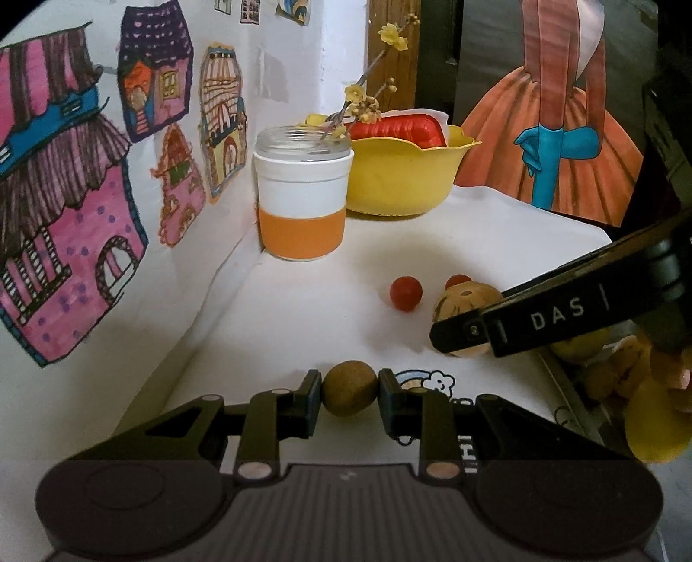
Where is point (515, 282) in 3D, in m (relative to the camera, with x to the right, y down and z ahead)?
(0.159, -0.017, 0.276)

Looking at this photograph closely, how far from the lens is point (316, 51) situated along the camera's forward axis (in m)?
0.348

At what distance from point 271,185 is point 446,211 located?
0.244m

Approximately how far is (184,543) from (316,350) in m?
0.166

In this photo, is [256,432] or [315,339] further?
[315,339]

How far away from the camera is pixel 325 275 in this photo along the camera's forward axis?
0.266 metres

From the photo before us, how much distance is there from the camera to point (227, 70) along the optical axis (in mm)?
163

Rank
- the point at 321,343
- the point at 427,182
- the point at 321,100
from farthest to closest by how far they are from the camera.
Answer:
the point at 321,100
the point at 427,182
the point at 321,343

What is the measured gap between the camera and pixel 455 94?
1.856 feet

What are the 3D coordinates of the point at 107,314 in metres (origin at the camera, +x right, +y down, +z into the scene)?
(-0.098, 0.006, 0.103)

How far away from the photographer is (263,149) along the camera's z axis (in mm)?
228

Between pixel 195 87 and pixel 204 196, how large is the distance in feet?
0.212

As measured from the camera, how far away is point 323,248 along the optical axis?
28.0 cm

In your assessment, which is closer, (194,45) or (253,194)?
(194,45)

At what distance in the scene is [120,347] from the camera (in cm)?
11.1

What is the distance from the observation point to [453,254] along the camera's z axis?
0.308 metres

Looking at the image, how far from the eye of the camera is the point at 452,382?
0.608ft

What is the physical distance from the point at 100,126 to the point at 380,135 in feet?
0.954

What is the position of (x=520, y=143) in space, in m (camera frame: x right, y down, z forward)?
(0.406, -0.369, 0.611)

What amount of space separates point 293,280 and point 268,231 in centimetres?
5.0

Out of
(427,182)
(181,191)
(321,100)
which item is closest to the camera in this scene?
(181,191)

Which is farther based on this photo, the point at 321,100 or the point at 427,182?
the point at 321,100

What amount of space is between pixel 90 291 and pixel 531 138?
82.4 cm
